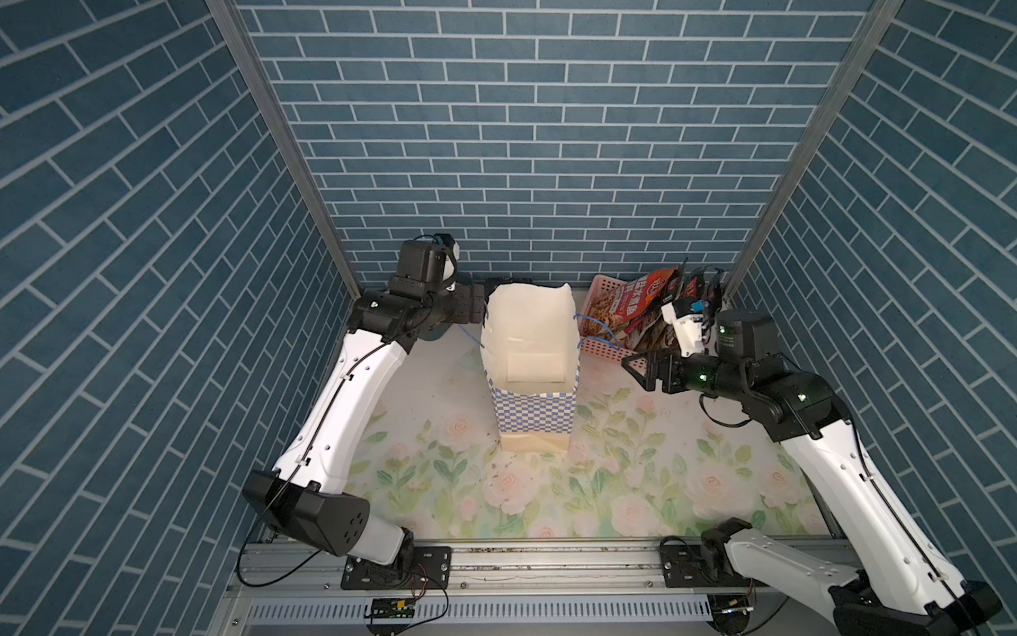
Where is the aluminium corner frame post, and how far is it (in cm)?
(293, 155), 90.7 cm
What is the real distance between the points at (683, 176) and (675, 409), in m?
0.589
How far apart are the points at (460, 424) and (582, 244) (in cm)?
61.0
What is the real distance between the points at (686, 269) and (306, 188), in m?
0.964
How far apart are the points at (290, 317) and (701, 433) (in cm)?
102.6
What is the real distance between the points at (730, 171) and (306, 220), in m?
1.086
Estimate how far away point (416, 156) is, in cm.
94.5
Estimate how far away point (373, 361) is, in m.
0.458
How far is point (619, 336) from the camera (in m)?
1.048
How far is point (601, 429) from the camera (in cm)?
94.4
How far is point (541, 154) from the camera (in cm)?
93.8
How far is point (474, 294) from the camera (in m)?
0.674
